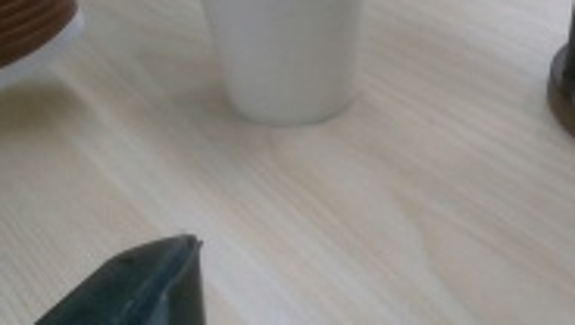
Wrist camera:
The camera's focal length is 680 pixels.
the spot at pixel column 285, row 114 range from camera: 26.5 centimeters.
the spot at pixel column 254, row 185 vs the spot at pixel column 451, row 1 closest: The spot at pixel column 254, row 185.
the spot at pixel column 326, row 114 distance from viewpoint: 26.8 centimeters.
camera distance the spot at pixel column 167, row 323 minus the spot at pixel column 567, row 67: -17.4 centimeters.
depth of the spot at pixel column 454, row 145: 25.0 centimeters.
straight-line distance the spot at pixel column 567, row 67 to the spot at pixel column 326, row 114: 9.7 centimeters.
